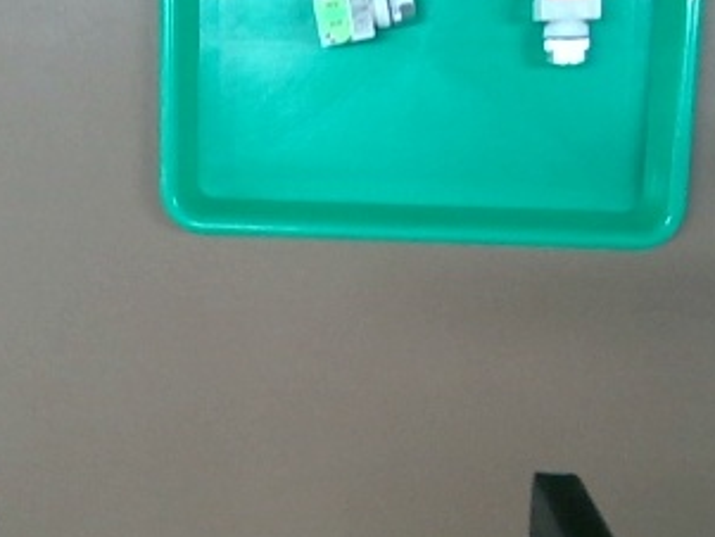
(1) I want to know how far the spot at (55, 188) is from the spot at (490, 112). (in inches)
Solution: Estimated: 11.7 inches.
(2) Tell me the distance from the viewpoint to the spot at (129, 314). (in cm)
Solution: Looks like 64.0 centimetres.
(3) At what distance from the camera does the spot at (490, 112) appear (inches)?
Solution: 23.7 inches from the camera.
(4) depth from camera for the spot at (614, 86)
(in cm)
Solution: 59.6 centimetres, roughly.
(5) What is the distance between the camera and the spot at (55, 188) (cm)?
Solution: Approximately 61.8 centimetres.
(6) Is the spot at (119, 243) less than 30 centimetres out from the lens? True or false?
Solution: false
